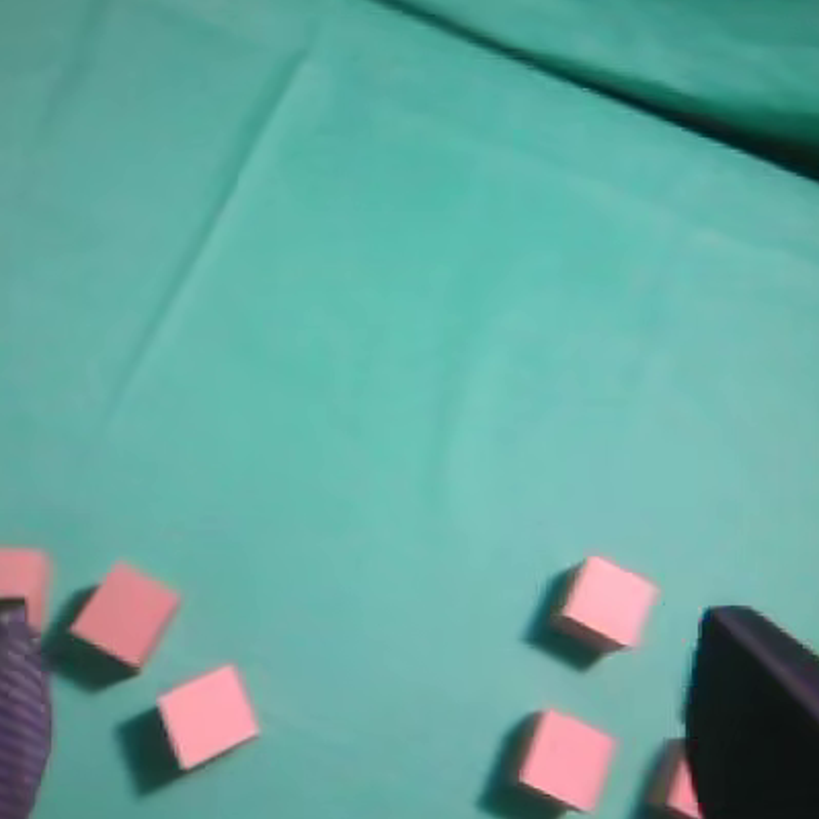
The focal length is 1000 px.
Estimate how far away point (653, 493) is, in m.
0.474
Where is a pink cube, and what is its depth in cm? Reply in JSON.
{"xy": [208, 715], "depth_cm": 39.2}
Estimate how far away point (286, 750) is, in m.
0.415
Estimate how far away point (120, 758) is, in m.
0.407
